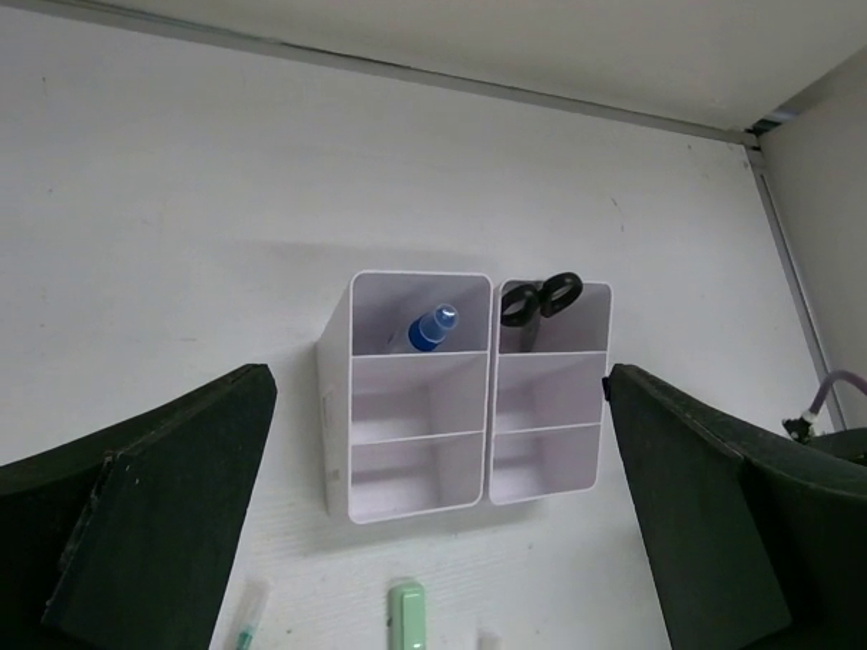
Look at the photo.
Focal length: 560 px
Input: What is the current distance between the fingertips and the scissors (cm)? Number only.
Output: 24.9
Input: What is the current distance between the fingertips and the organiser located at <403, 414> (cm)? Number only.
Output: 30.8
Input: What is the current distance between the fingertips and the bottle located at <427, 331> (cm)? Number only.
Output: 21.2
